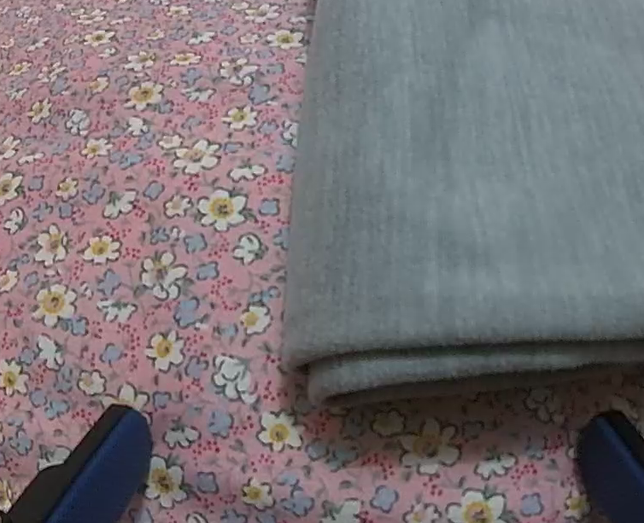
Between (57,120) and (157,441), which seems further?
(57,120)

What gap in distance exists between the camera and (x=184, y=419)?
12.0 centimetres

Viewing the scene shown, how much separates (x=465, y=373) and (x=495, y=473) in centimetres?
3.7

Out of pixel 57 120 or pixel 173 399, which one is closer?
pixel 173 399

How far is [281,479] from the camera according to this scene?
0.367 feet

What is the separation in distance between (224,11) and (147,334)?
0.442 ft

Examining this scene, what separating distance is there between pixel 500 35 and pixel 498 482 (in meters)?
0.11

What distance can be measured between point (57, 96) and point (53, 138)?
2.0 cm

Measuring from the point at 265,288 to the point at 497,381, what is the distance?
0.06 m

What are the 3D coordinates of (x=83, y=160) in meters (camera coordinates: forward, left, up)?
(0.156, 0.078, 0.032)

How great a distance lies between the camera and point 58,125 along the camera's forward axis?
0.17 metres

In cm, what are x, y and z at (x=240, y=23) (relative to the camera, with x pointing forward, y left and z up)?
(18.8, 3.3, 9.2)

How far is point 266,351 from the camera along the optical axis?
127mm

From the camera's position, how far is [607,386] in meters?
0.12

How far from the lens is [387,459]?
0.11m

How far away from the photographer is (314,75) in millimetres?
135

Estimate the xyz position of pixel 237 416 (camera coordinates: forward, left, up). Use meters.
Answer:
(0.120, 0.020, -0.037)

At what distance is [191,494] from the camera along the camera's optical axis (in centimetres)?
11.2

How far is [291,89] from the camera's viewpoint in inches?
6.63

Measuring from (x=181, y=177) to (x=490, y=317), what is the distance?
101 mm

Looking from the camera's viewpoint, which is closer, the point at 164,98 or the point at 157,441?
the point at 157,441
